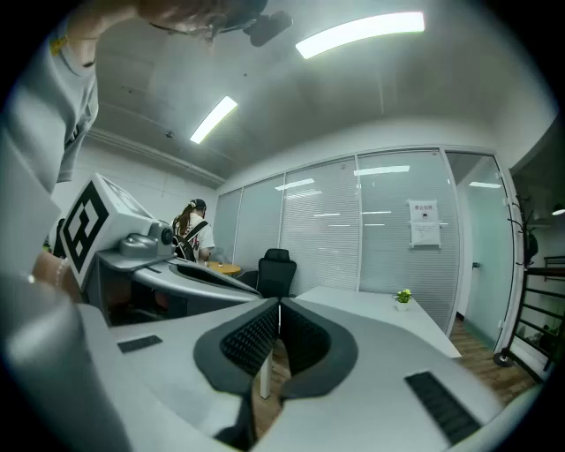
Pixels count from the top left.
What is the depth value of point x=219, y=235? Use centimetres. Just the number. 287.9
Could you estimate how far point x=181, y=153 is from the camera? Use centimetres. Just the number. 254.2
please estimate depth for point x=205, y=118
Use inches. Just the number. 56.9
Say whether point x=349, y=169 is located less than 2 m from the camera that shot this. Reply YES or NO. YES
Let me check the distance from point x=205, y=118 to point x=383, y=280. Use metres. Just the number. 3.030
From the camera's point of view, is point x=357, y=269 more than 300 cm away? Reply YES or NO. NO
